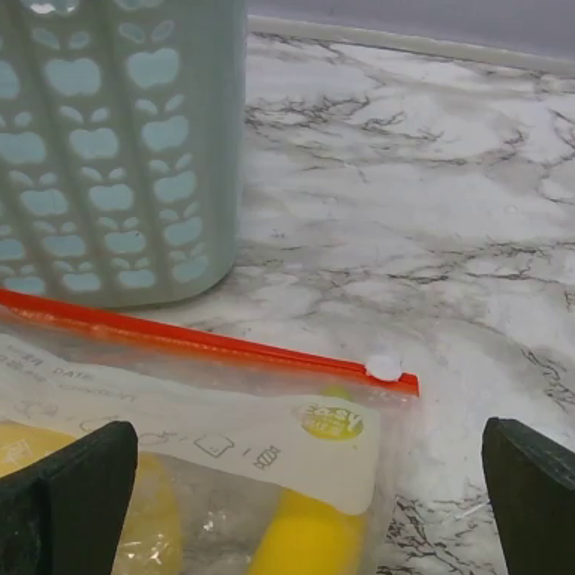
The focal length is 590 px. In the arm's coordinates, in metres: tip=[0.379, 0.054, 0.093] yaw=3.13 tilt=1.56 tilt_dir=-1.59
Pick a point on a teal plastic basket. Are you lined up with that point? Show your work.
Teal plastic basket: at (48, 138)
Where the gripper would land if lowered vertically: (303, 484)
Offset right in the picture ≈ -0.082 m
Offset up in the picture ≈ 0.087 m
Picture right, in the arm's axes = (cos(yaw), sin(yaw)) = (cos(3.13), sin(3.13)) = (-1.000, 0.012)
Picture up, in the arm's axes = (-sin(yaw), cos(yaw)) = (-0.012, -1.000)
Move = offset right × picture right + offset up × picture up = -0.082 × (-1.000, 0.012) + 0.087 × (-0.012, -1.000) = (0.081, -0.088) m
New position = tip + move = (0.379, 0.054) + (0.081, -0.088) = (0.460, -0.034) m
Distance to move = √(0.081² + (-0.088)²) = 0.120 m
Lined up (within 0.02 m)? 0.120 ≥ 0.02, so no
